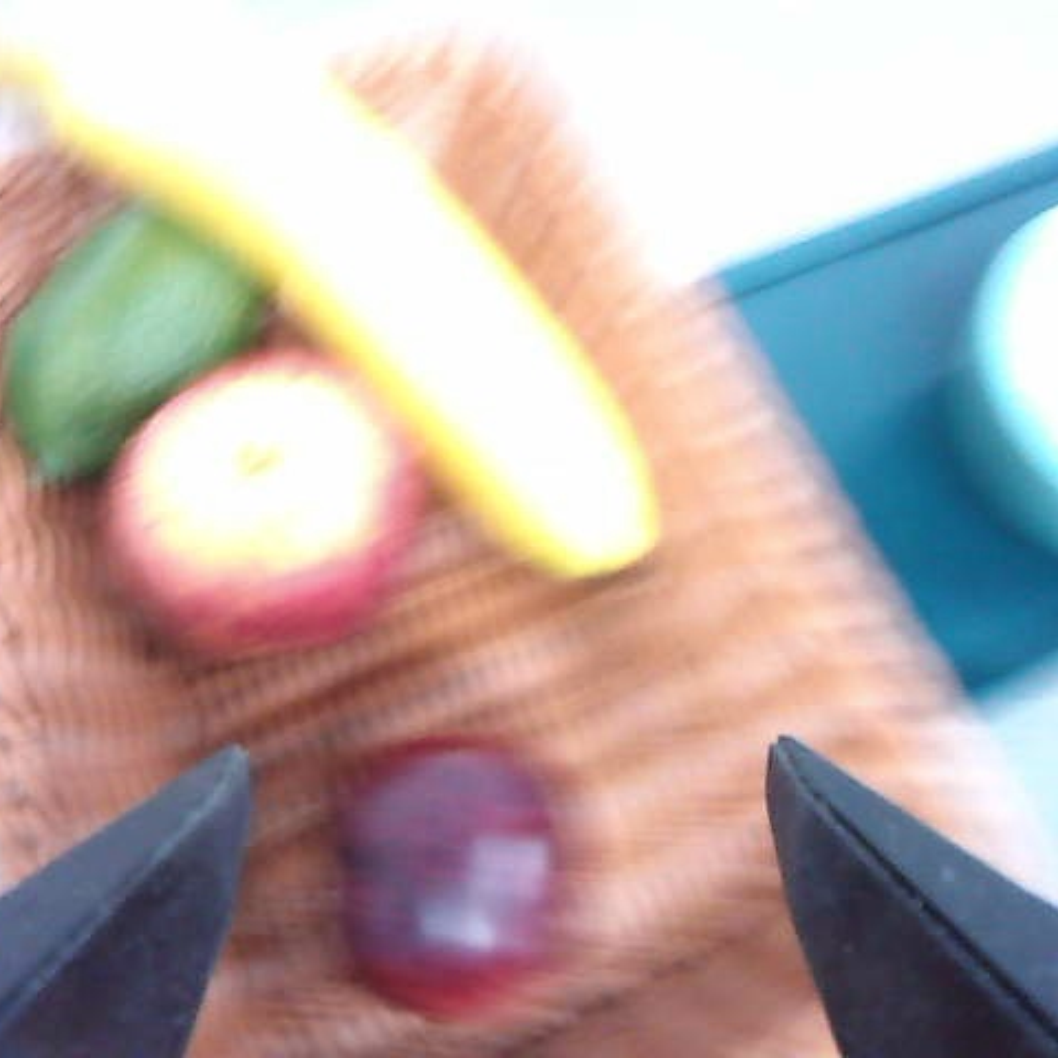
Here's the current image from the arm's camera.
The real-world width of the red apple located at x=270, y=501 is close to 0.073 meters.
